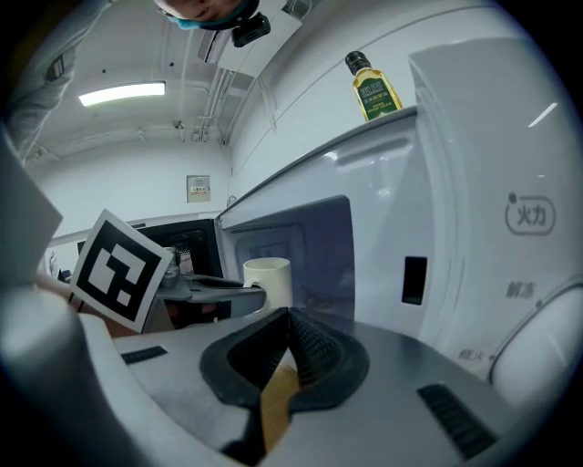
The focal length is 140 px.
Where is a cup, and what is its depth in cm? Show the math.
Pixel: (270, 273)
Edge pixels: (244, 285), (290, 281)
Apparent span = √((290 − 244)² + (285 − 281)²) = 46 px
Real span ≈ 6.7 cm
Depth = focal length × real span ÷ apparent span = 140 × 6.7 ÷ 46 = 20.4 cm
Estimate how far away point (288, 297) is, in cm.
20.0
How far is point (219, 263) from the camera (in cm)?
28.4
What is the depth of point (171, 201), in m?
2.007
